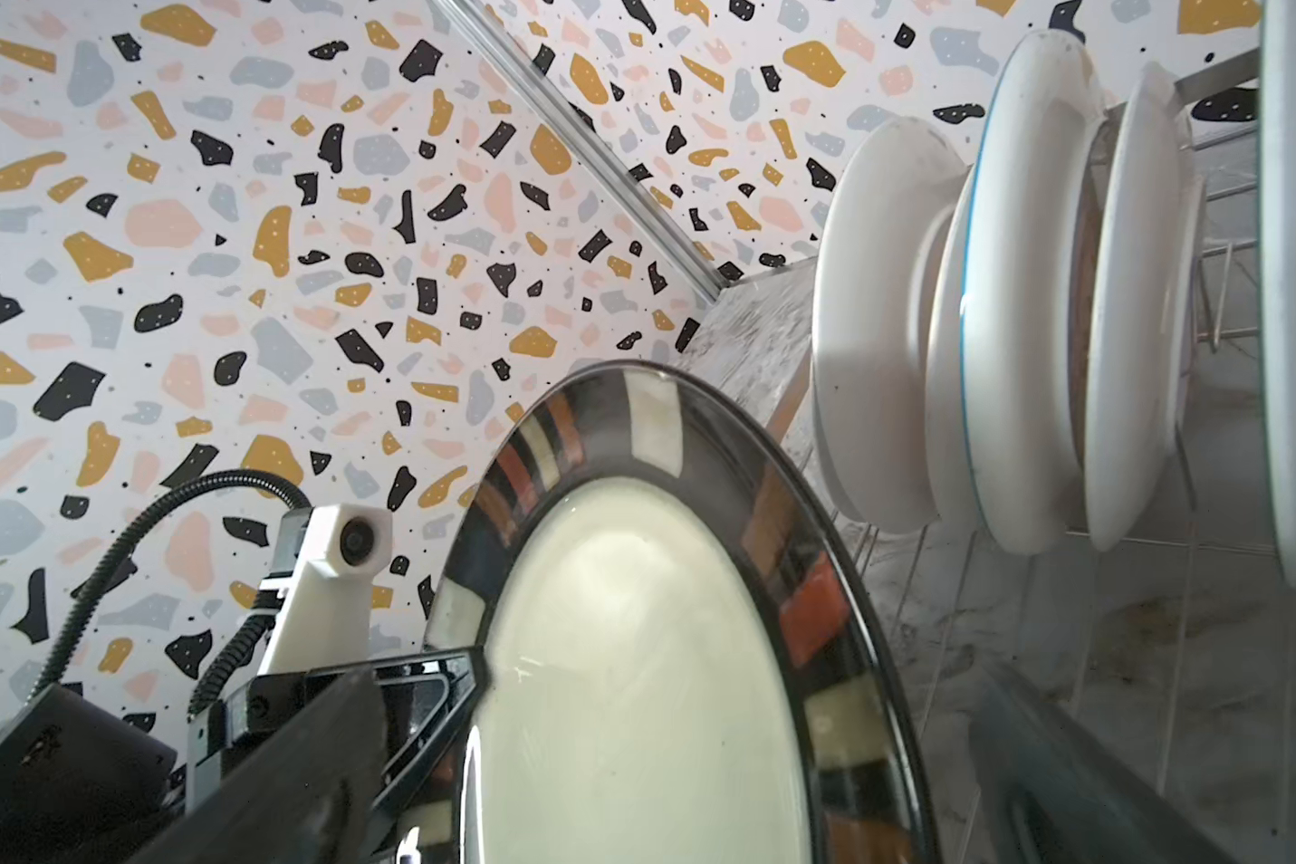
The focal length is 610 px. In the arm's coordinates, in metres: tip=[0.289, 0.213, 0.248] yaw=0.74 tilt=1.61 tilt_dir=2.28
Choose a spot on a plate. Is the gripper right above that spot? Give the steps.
Plate: at (688, 742)
Where the gripper would land: (836, 835)
Offset right in the picture ≈ -0.040 m
Offset up in the picture ≈ 0.041 m
Picture right, in the arm's axes = (cos(yaw), sin(yaw)) = (cos(0.74), sin(0.74)) = (0.738, 0.674)
Picture up, in the arm's axes = (-sin(yaw), cos(yaw)) = (-0.674, 0.738)
Move = offset right × picture right + offset up × picture up = -0.040 × (0.738, 0.674) + 0.041 × (-0.674, 0.738) = (-0.057, 0.003) m
New position = tip + move = (0.289, 0.213) + (-0.057, 0.003) = (0.232, 0.216) m
Length of the move = √((-0.057)² + 0.003²) = 0.057 m
Lined up (within 0.02 m)? 0.057 ≥ 0.02, so no
